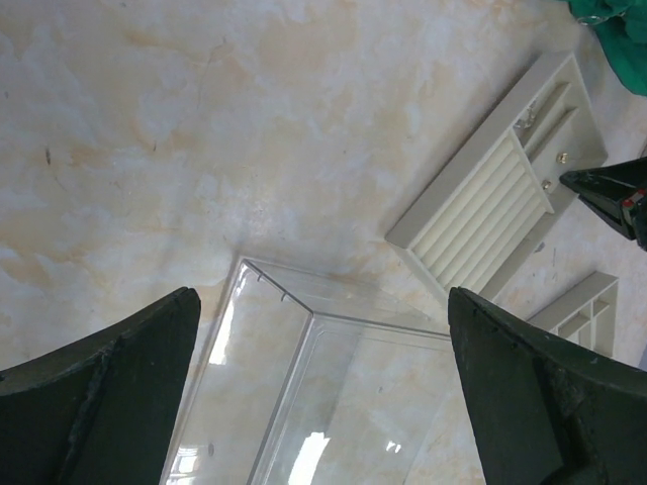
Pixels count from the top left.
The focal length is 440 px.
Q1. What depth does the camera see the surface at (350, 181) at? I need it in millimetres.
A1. Approx. 342 millimetres

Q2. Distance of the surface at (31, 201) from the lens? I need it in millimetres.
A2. Approx. 236 millimetres

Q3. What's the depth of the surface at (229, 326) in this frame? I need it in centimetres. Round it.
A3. Approx. 32 centimetres

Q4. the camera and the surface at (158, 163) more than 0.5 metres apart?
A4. No

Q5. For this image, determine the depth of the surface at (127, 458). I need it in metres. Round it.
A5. Approx. 0.10 metres

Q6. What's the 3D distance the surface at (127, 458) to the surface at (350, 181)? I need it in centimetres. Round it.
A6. Approx. 27 centimetres

